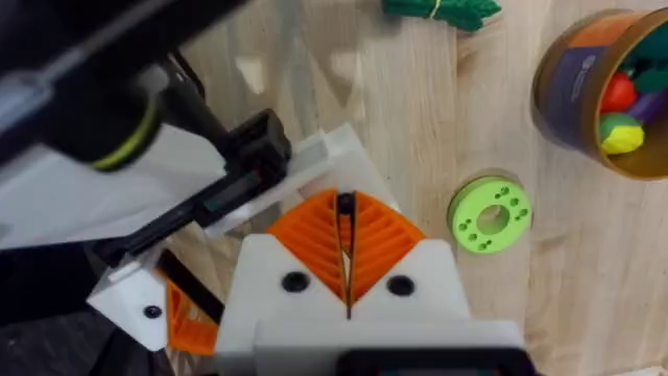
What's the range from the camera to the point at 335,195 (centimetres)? around 18.7 centimetres
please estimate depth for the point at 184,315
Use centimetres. around 24.0 centimetres
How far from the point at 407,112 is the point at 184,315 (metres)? around 0.263 metres
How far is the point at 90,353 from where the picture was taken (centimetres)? around 150.5 centimetres
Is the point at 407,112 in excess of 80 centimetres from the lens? nope
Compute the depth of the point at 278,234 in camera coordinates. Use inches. around 6.5 inches
